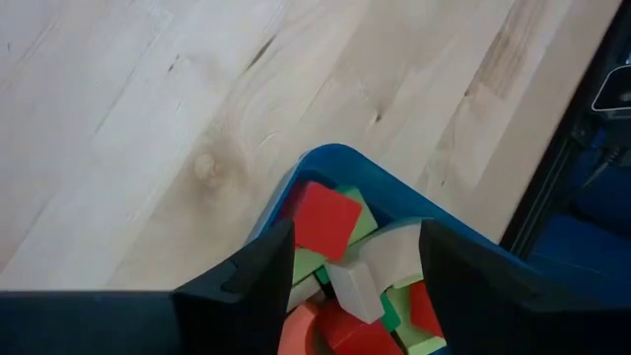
Can I get the width of the orange-red block at x=325, y=212? (Unit: meters)
0.035
In this picture, how far from the camera is the orange-red block at x=325, y=212? (Unit: meters)
0.148
how long is the whitish block at x=349, y=274 actually, not in the image
(Unit: meters)
0.032
